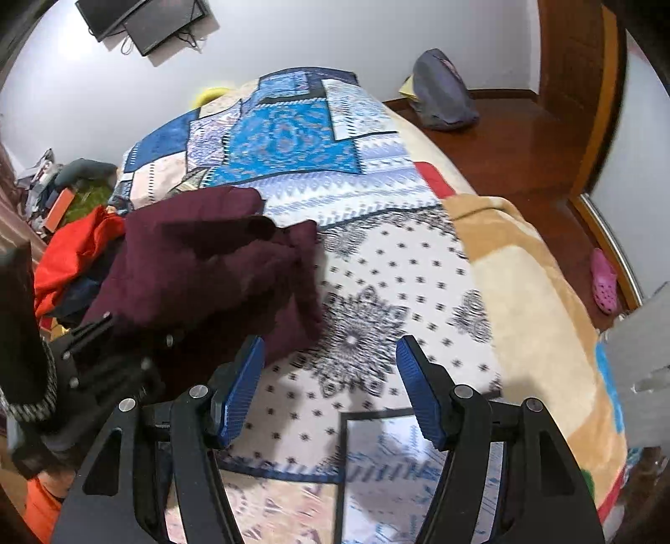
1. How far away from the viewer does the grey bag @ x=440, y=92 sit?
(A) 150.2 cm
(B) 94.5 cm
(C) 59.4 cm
(B)
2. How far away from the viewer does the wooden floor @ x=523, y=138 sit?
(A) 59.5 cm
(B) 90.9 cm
(B)
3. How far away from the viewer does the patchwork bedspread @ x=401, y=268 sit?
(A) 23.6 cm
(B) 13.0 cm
(A)
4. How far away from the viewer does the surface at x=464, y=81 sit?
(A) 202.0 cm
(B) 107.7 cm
(B)
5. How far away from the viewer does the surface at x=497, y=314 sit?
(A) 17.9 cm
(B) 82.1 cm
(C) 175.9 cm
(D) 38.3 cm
(A)
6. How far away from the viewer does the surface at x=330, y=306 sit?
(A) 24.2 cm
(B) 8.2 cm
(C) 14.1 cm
(A)
